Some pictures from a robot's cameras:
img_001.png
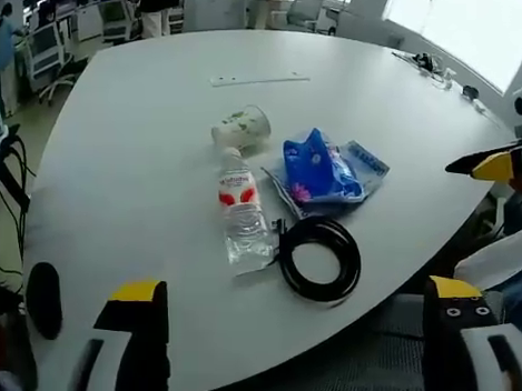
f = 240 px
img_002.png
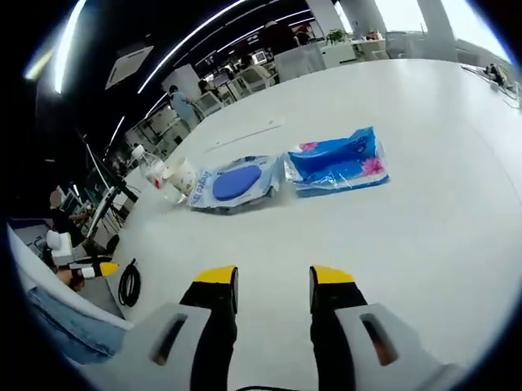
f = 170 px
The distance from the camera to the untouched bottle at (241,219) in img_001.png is 0.264 m.
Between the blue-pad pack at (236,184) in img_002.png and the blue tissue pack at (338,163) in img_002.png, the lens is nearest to the blue tissue pack.
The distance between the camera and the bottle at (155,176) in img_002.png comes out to 0.331 m.
